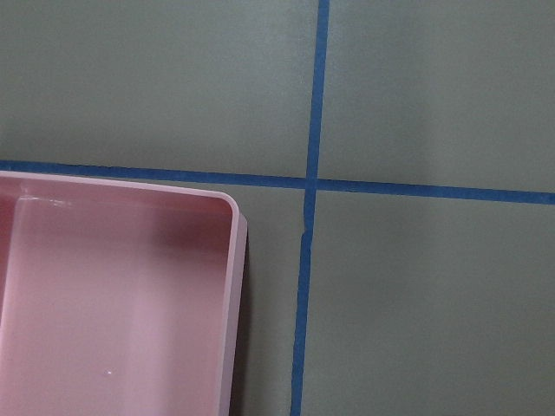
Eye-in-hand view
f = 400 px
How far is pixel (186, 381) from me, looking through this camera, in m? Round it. 0.36 meters.
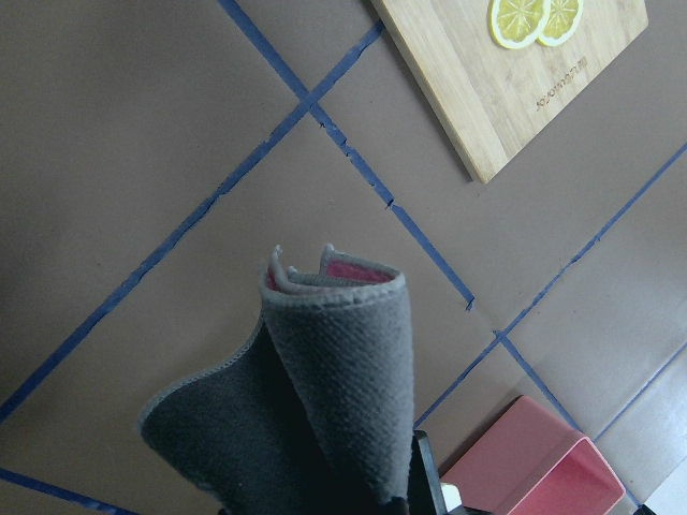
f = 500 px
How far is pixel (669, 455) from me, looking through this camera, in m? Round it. 1.06 meters.
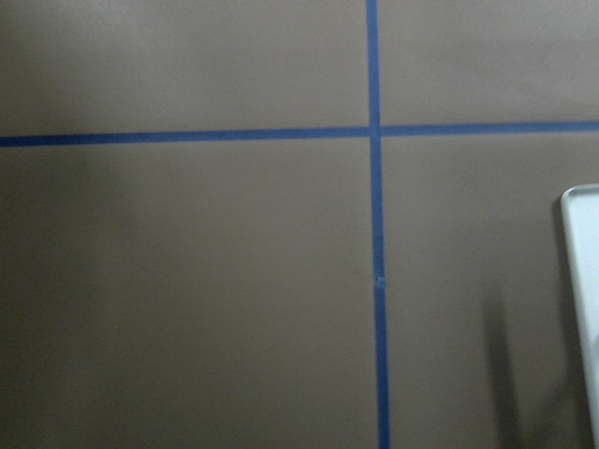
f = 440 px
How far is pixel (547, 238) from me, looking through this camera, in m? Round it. 0.38 meters.
